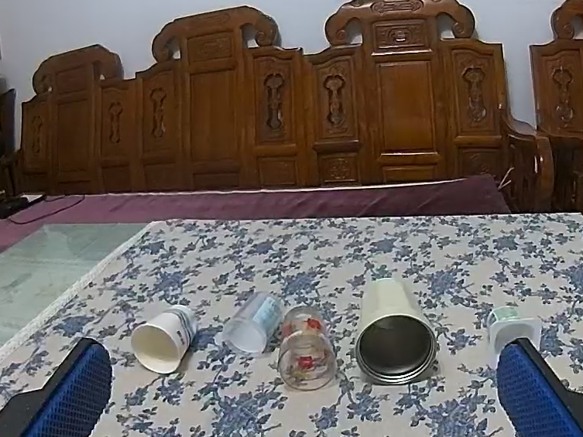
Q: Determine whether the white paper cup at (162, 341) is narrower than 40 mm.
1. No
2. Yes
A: 1
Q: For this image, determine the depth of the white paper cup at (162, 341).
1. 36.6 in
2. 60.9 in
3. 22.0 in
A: 3
